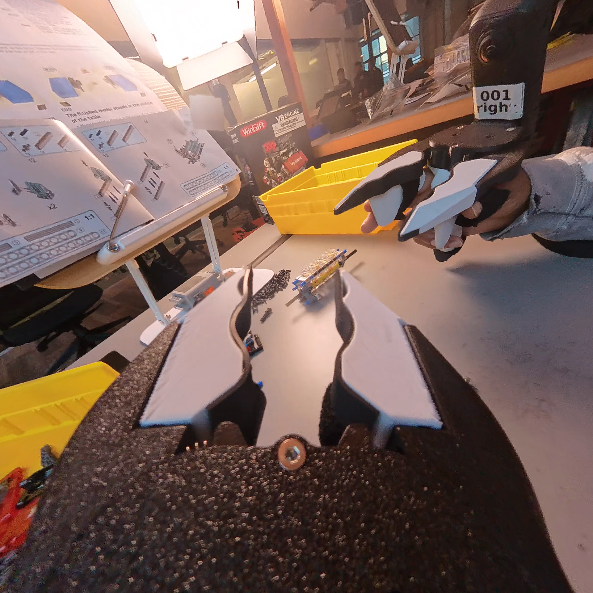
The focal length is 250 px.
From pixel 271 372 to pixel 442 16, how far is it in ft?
21.623

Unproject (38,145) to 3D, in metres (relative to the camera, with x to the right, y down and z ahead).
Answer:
(-0.252, -0.147, 0.243)

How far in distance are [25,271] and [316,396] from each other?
276mm

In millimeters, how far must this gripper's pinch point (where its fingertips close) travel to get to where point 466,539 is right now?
127

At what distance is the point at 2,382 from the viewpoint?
2.032 m

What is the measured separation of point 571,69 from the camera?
412 mm

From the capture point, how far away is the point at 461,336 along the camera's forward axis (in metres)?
0.231

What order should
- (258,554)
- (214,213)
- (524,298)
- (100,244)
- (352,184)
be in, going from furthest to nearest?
(214,213) → (352,184) → (100,244) → (524,298) → (258,554)

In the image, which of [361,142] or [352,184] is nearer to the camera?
[352,184]

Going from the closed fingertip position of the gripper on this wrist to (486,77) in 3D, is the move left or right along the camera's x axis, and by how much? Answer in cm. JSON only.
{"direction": "right", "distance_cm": 15.5}

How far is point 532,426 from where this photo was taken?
162 millimetres

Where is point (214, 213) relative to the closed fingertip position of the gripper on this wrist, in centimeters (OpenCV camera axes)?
(-64.4, -63.4, 180.0)

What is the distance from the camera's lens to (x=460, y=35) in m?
0.545

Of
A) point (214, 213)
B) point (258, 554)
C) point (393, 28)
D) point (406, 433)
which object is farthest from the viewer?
point (214, 213)

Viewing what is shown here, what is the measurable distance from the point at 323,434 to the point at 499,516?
0.170 m

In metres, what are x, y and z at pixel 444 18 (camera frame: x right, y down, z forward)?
(2.451, -4.618, 4.127)

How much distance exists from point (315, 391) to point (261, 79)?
746mm

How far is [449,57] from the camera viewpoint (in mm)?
527

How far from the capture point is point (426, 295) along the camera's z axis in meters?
0.291

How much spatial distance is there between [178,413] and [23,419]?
0.300m

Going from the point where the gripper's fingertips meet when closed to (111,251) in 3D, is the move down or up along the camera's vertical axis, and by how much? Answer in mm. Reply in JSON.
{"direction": "up", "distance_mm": 34}

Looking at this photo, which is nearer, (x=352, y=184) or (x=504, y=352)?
(x=504, y=352)

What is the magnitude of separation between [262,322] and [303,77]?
5.360m

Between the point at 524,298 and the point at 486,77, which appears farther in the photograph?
the point at 524,298

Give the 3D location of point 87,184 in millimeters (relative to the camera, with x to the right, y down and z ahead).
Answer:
(-223, -119, 266)

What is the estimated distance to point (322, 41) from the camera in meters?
4.441

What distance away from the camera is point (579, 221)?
236 millimetres
